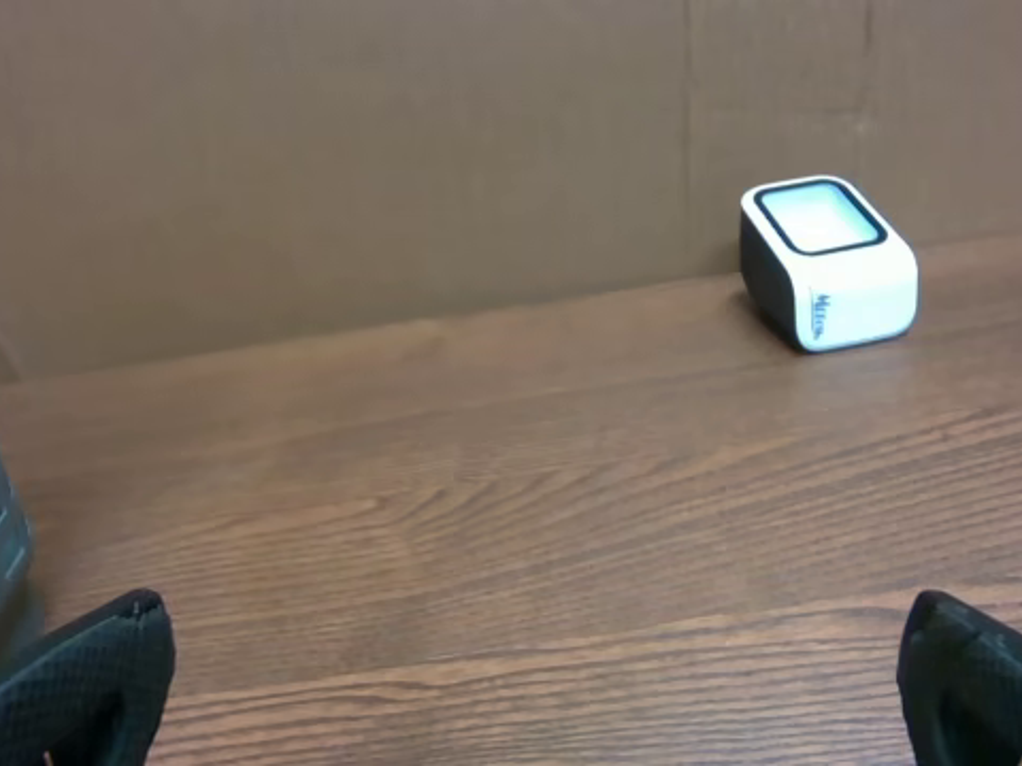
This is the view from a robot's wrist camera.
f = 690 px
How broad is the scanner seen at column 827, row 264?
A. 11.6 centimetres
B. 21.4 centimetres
A
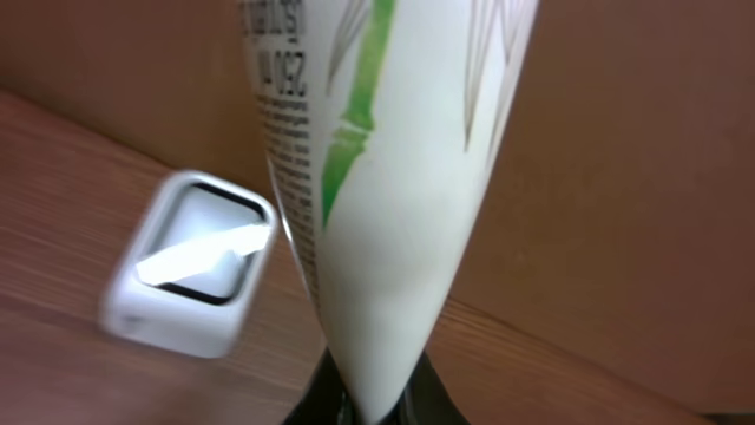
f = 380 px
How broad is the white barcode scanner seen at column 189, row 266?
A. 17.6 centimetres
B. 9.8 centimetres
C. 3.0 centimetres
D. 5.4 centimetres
B
